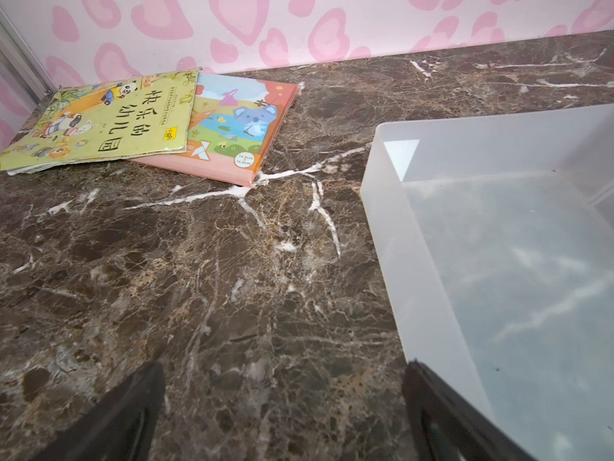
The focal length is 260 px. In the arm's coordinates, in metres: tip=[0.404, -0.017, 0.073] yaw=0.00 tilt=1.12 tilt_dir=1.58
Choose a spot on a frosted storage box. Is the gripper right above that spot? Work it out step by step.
Frosted storage box: at (511, 207)
Spot straight below the gripper: (285, 396)
Error right in the image ≈ 0.174 m
Error up in the image ≈ 0.115 m
Image right, in the arm's axes = (cos(yaw), sin(yaw)) = (cos(0.00), sin(0.00)) = (1.000, 0.000)
Image up, in the arm's axes = (-sin(yaw), cos(yaw)) = (0.000, 1.000)
Move = error right × image right + error up × image up = 0.174 × (1.000, 0.000) + 0.115 × (0.000, 1.000) = (0.174, 0.115) m
Goal = tip + move = (0.404, -0.017) + (0.174, 0.115) = (0.578, 0.098) m
Distance to move = √(0.174² + 0.115²) = 0.209 m
Lined up (within 0.02 m)? 0.209 ≥ 0.02, so no
